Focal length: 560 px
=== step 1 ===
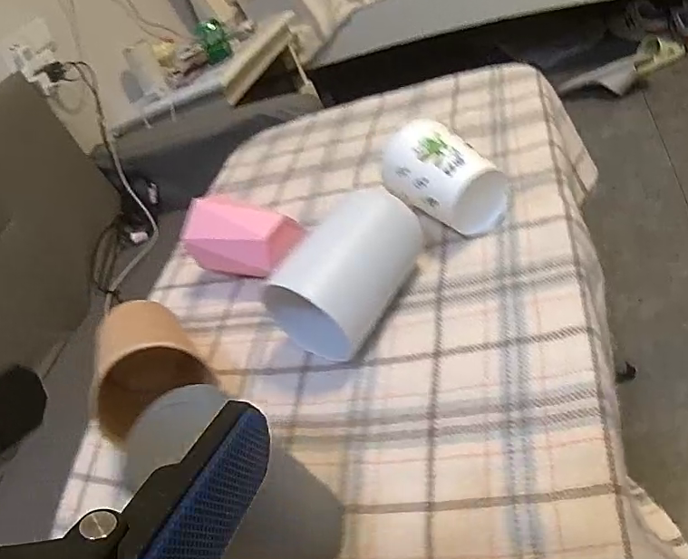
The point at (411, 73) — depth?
around 1.831 m
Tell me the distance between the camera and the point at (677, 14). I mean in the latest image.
around 1.376 m
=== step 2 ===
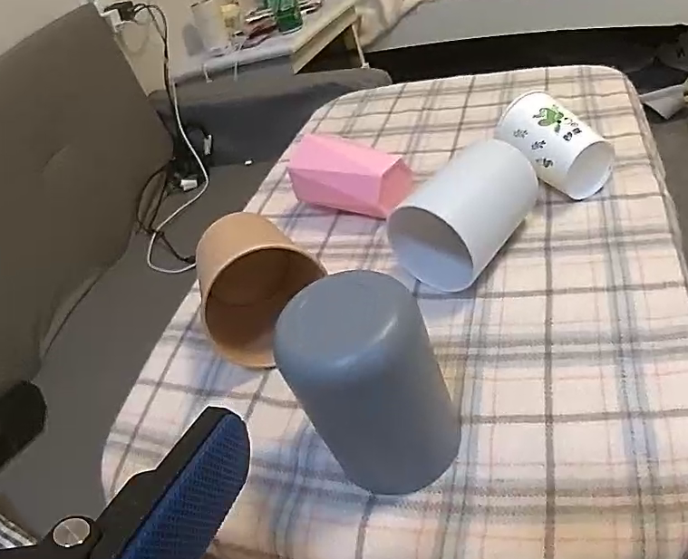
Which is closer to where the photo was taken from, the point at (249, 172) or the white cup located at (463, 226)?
the white cup located at (463, 226)
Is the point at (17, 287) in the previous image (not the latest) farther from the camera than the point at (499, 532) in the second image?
yes
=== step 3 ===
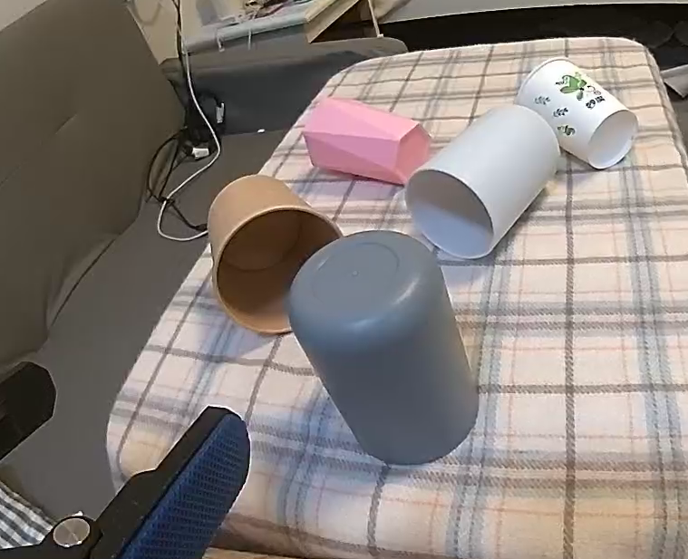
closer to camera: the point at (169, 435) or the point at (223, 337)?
the point at (169, 435)
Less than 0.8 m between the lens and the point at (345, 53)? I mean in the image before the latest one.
no
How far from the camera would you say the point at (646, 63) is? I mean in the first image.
around 1.379 m
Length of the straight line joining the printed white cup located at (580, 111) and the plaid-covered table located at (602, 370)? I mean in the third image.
around 0.205 m
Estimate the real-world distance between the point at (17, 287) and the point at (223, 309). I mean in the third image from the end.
around 0.686 m
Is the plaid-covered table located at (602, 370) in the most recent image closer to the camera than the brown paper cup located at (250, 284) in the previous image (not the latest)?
yes
